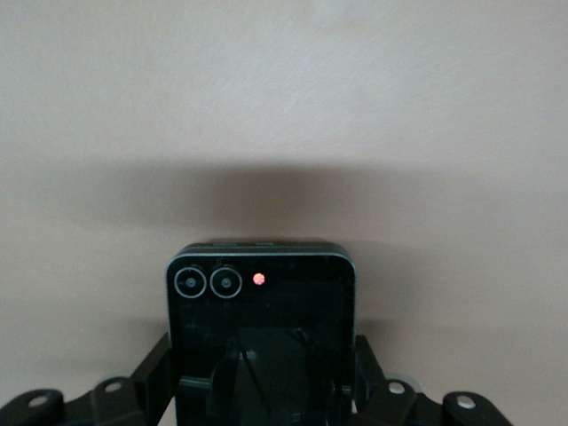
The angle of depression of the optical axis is 76°.
